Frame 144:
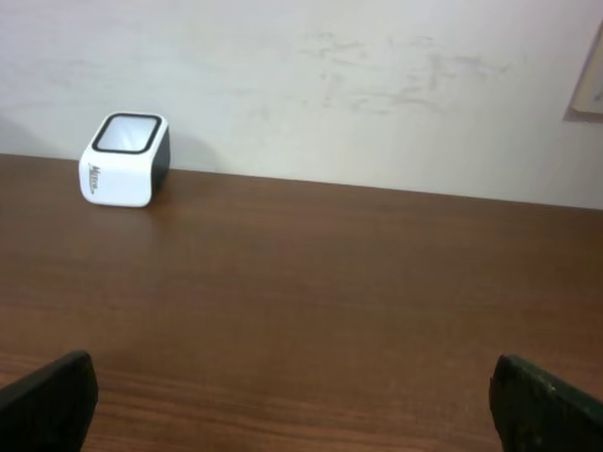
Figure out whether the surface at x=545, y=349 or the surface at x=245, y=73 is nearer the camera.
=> the surface at x=545, y=349
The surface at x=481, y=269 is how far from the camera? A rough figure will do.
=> 0.46 m
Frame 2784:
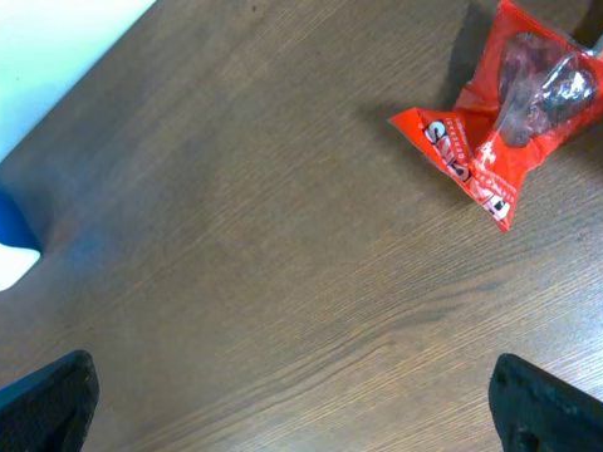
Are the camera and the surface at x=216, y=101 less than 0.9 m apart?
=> yes
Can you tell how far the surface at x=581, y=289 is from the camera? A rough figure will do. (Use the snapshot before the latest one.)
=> 0.44 m
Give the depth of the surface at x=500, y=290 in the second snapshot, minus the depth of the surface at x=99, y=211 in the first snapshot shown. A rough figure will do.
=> -0.17 m
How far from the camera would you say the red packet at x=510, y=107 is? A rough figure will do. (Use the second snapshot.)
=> 0.29 m
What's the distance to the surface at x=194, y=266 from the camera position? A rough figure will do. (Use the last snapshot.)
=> 0.42 m
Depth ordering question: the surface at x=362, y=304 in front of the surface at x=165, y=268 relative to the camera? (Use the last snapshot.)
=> yes
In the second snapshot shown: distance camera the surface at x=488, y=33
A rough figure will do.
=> 0.33 m
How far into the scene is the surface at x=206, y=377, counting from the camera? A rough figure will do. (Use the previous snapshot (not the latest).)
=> 0.30 m
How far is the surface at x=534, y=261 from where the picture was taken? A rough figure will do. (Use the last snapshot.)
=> 0.32 m
